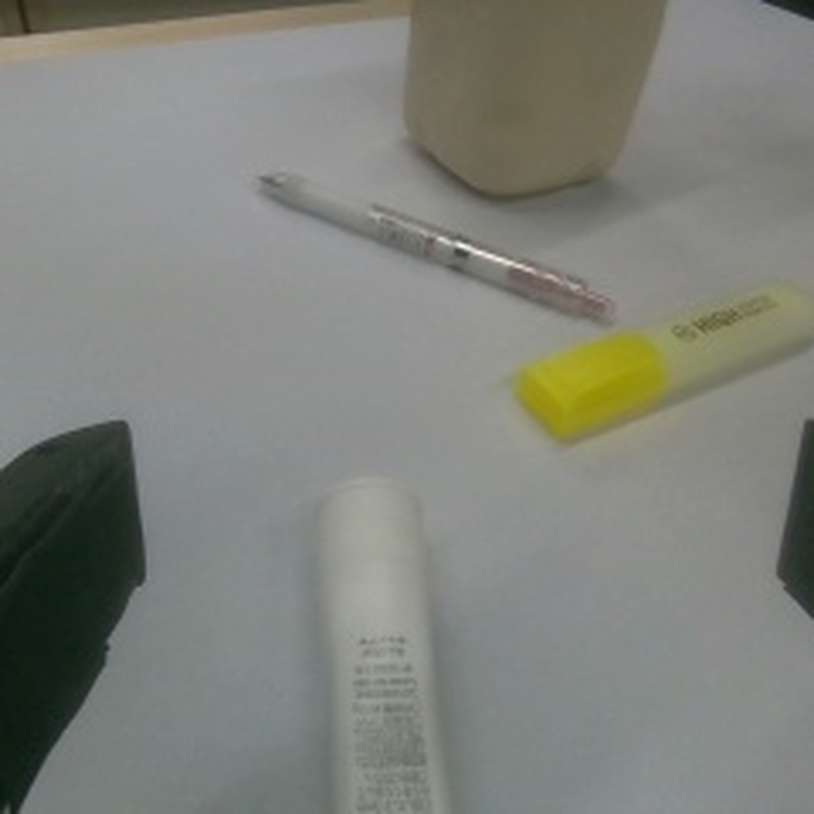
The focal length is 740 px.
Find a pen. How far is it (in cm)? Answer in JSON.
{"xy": [534, 279], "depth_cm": 25.8}
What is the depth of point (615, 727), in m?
0.154
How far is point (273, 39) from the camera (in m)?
0.425
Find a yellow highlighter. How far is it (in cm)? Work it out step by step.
Position in the image: (598, 381)
Opposite edges: (657, 323), (685, 396)
Span in the image = sqrt((685 - 657)^2 + (396 - 323)^2) = 78 px
Physical span ≈ 2.4 cm
Depth = focal length * physical span / span in the image = 740 * 2.4 / 78 = 22.8 cm
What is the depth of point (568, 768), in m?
0.147
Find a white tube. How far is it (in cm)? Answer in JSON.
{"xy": [388, 771], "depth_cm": 12.3}
